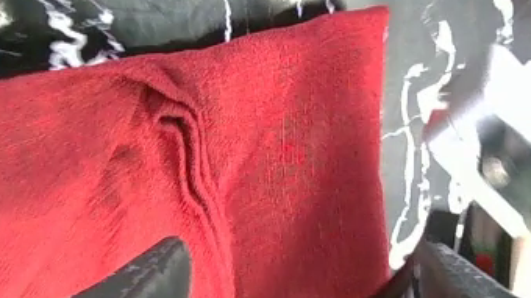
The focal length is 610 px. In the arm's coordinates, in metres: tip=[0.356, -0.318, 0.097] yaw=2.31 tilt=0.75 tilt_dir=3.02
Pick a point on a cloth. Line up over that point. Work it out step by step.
Cloth: at (236, 147)
Where the gripper would land: (189, 164)
Offset right in the image ≈ 0.020 m
Offset up in the image ≈ 0.001 m
Image right, in the arm's axes = (cos(yaw), sin(yaw)) = (cos(2.31), sin(2.31)) = (-0.674, 0.739)
Image up, in the arm's axes = (-sin(yaw), cos(yaw)) = (-0.739, -0.674)
Move = offset right × image right + offset up × image up = 0.020 × (-0.674, 0.739) + 0.001 × (-0.739, -0.674) = (-0.014, 0.014) m
Target = tip + move = (0.356, -0.318) + (-0.014, 0.014) = (0.342, -0.304) m
Distance to move = √((-0.014)² + 0.014²) = 0.01980 m
Lined up before moving (within 0.02 m)? 0.01980 < 0.02, so yes
